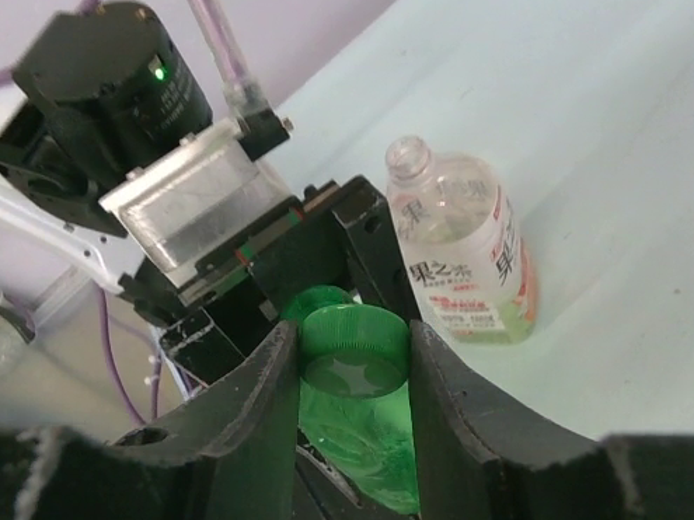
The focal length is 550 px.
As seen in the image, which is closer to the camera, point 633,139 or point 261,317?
point 261,317

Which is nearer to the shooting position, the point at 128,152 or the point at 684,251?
the point at 128,152

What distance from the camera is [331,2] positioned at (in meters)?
0.81

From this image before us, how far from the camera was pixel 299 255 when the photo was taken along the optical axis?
9.06 inches

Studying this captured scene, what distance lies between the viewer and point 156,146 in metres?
0.24

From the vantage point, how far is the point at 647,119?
0.52m

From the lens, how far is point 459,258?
1.157ft

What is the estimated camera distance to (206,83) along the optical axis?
30.60 inches

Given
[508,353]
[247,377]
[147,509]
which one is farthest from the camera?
[508,353]

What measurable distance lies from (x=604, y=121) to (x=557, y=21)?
0.17m

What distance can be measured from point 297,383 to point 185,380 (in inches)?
20.72

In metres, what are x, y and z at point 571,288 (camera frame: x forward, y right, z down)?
(0.472, 0.196, 0.024)

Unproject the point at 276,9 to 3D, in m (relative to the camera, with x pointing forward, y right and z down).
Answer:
(0.775, -0.098, -0.352)

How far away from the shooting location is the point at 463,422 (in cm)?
8.0

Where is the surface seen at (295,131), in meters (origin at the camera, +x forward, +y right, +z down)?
(0.763, -0.071, -0.178)

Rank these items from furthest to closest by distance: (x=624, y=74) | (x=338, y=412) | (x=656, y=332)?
1. (x=624, y=74)
2. (x=656, y=332)
3. (x=338, y=412)

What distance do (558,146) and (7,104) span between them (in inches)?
18.65

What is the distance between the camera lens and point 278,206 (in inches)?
8.76

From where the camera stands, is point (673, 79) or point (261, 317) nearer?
point (261, 317)

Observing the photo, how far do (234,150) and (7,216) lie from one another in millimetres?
383

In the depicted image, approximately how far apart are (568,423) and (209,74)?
639 millimetres

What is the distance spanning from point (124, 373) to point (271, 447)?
64.0 cm

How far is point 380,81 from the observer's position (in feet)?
2.41
